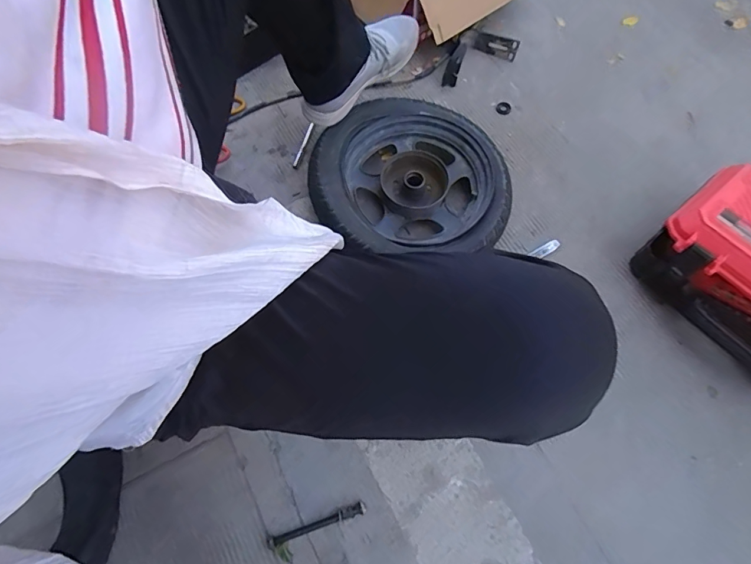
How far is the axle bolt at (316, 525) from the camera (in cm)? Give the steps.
Edges: (268, 544), (365, 505)
True size ~ 14.7 cm
Size in the image = sqrt((365 - 268)**2 + (544 - 505)**2) = 105 px
Focal length ~ 450 px
Distance = focal length * true size / size in the image = 450 * 14.7 / 105 = 63.0 cm
